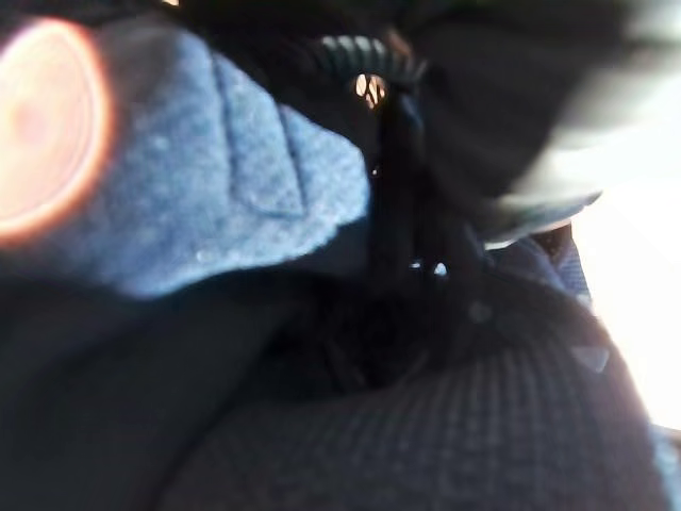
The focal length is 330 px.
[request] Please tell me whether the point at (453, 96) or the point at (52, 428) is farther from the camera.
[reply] point at (453, 96)
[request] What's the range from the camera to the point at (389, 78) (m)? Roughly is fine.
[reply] 0.08
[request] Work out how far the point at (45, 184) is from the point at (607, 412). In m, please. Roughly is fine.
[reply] 0.09
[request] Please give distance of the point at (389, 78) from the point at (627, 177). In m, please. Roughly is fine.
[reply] 0.05
